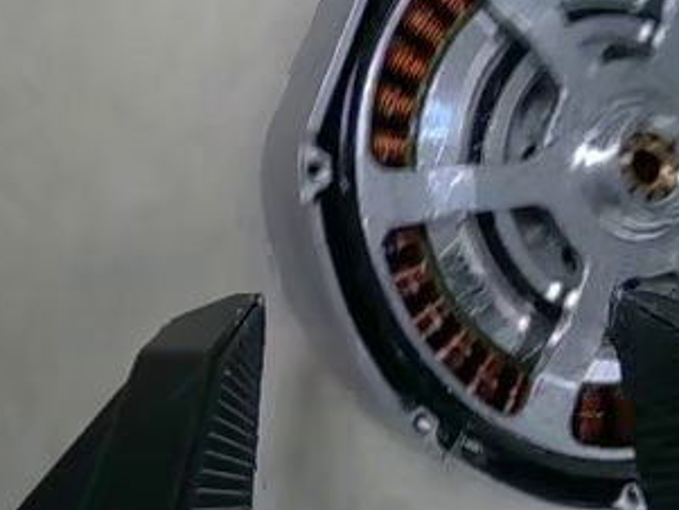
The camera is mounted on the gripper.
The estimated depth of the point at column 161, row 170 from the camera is 5.0 in.
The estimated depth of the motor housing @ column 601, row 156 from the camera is 4.8 in.
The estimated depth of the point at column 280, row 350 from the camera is 5.3 in.
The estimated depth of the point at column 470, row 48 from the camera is 4.7 in.
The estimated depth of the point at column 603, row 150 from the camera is 4.8 in.
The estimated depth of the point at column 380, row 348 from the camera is 4.4 in.
